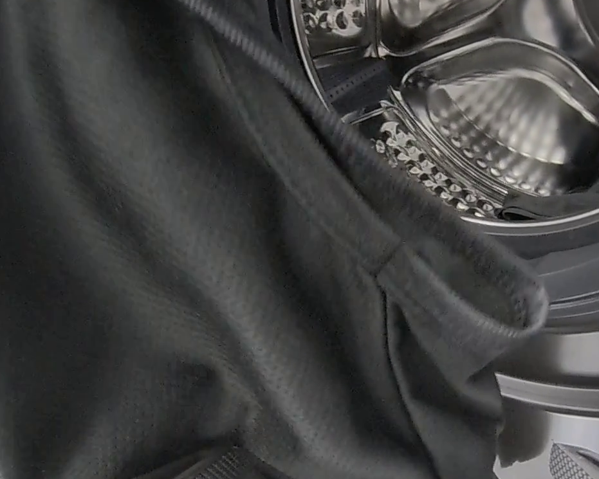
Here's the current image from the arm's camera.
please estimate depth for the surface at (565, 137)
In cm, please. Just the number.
34.3
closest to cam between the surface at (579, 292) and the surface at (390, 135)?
surface at (579, 292)
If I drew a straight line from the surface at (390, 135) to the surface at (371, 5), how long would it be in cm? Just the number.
19.7
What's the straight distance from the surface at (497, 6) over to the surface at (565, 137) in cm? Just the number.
19.1
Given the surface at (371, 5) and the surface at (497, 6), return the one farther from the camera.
surface at (371, 5)
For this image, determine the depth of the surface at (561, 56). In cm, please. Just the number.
25.9
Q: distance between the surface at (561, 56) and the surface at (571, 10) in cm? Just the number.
5.0
